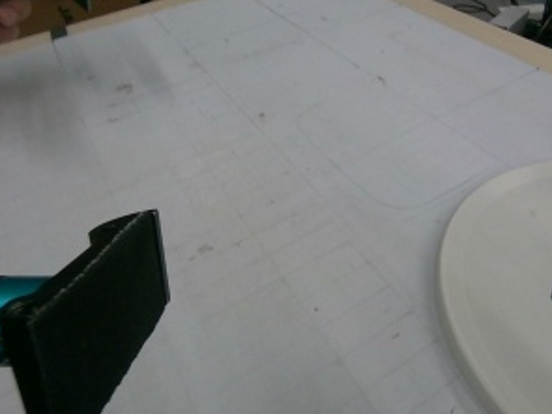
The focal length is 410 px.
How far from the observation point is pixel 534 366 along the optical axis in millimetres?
168

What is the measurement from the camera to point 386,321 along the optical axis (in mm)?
210

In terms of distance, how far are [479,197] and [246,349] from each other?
16.5 centimetres

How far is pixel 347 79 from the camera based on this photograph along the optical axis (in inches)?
15.00

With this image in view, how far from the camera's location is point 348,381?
0.631 feet

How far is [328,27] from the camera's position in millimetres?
463

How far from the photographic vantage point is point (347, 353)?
20.2 centimetres

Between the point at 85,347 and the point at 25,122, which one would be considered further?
the point at 25,122

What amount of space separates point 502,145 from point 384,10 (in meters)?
0.272

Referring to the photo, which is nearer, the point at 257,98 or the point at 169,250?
the point at 169,250

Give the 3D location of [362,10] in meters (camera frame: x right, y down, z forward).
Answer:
(0.105, -0.239, 0.485)

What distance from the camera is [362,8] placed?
49.1 cm

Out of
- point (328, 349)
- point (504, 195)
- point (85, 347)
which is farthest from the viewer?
point (504, 195)

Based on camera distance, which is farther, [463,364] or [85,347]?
[463,364]

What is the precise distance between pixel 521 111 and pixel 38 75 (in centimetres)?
48.7

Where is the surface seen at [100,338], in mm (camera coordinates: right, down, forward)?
(-29, 22, 70)

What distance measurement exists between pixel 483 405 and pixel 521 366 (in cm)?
2.5

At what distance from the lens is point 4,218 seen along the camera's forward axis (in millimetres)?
313

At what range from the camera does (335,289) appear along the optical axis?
22.8 cm

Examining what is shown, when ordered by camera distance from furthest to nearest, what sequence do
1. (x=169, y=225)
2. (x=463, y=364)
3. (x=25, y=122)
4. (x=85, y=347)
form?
(x=25, y=122), (x=169, y=225), (x=463, y=364), (x=85, y=347)

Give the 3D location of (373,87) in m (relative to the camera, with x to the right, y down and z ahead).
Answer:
(0.090, -0.110, 0.367)

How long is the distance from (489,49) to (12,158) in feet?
1.477

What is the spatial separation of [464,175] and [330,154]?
0.325 ft
